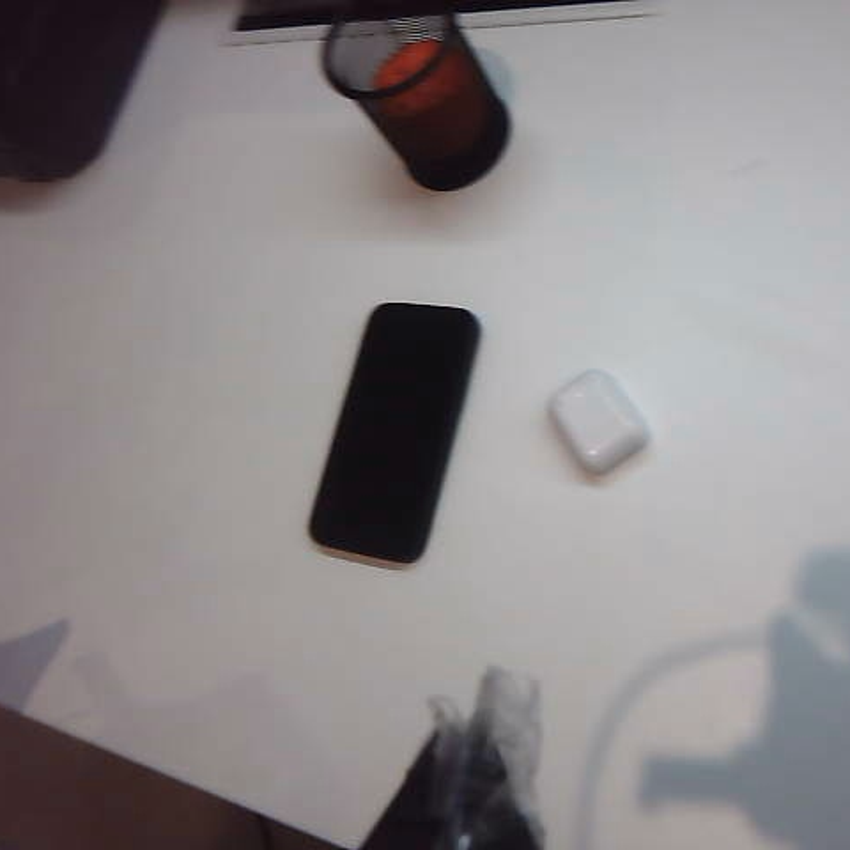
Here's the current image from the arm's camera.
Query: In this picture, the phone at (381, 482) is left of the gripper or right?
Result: Left
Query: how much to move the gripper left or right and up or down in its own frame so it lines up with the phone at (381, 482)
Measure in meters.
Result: Left: 0.094 m, then down: 0.205 m
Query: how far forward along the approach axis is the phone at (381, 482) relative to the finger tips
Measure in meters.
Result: 0.333 m
